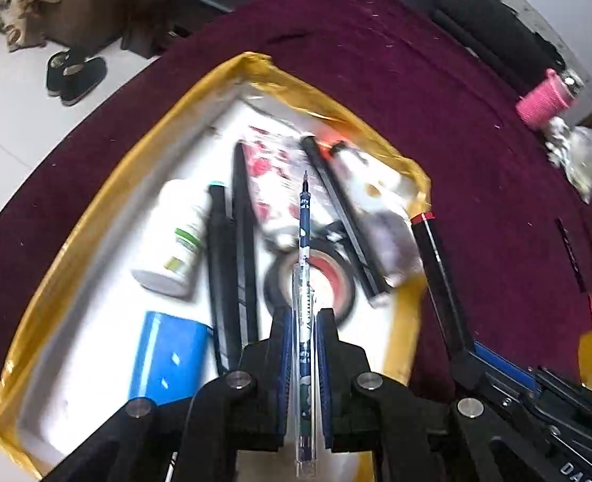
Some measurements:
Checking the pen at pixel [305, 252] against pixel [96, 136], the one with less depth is the pen at pixel [305, 252].
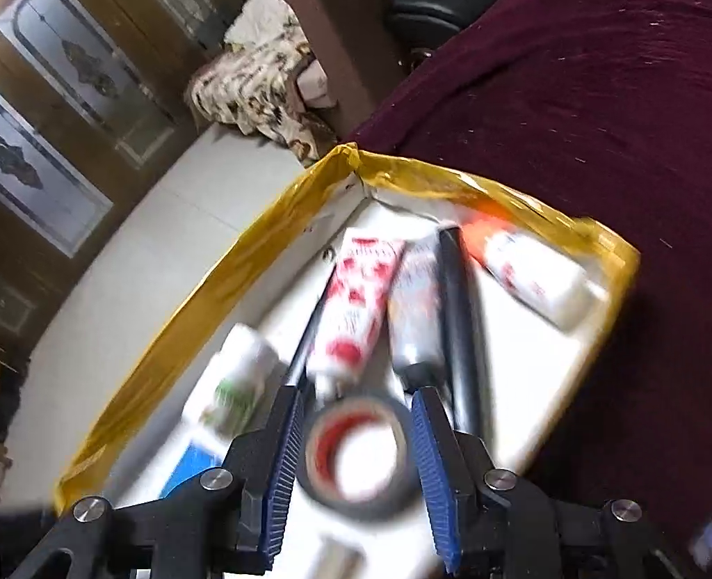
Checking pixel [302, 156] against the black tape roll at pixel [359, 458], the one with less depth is the black tape roll at pixel [359, 458].
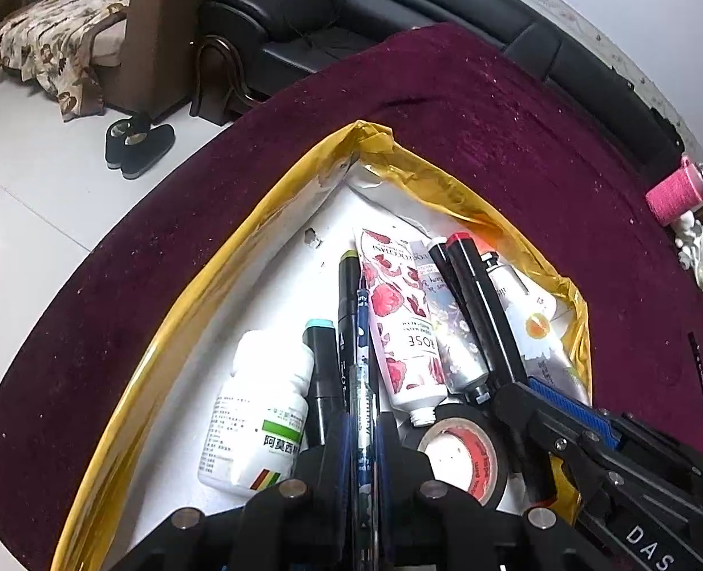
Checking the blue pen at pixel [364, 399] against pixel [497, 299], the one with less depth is the blue pen at pixel [364, 399].
